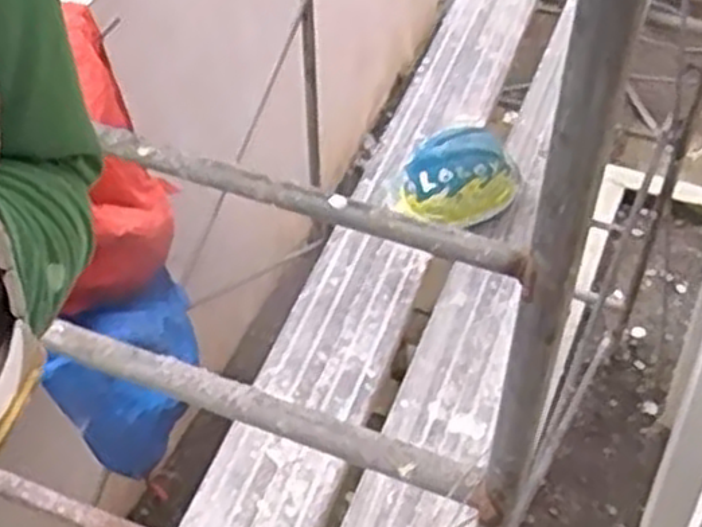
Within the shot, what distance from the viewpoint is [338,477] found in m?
1.583

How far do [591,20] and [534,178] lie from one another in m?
1.518

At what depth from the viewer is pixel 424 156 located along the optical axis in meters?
1.943

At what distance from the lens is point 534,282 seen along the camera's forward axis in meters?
0.757

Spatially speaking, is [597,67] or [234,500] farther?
[234,500]

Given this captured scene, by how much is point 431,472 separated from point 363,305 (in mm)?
809

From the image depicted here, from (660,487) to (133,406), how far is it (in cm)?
149.1

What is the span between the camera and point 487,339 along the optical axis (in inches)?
70.18

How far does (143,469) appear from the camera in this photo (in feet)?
8.791

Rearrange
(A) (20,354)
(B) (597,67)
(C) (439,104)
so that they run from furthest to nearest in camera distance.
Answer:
1. (C) (439,104)
2. (B) (597,67)
3. (A) (20,354)

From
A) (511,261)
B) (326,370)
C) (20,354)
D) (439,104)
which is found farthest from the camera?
(439,104)

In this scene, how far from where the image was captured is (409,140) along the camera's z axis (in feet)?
7.097

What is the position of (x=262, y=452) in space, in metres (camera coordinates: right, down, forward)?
(-0.148, 0.318, 1.609)

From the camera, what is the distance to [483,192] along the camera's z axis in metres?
1.899

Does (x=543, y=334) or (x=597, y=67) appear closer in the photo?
(x=597, y=67)

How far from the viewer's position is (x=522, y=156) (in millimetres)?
2149

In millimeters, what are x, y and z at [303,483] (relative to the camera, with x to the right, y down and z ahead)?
(-78, 360, 1566)

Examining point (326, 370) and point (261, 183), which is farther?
point (326, 370)

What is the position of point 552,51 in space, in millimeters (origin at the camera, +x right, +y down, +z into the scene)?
(490, -516, 2280)

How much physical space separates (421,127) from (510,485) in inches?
54.47

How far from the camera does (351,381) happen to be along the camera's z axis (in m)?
1.730

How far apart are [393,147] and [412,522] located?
0.940 meters

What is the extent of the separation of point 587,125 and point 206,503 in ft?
3.653
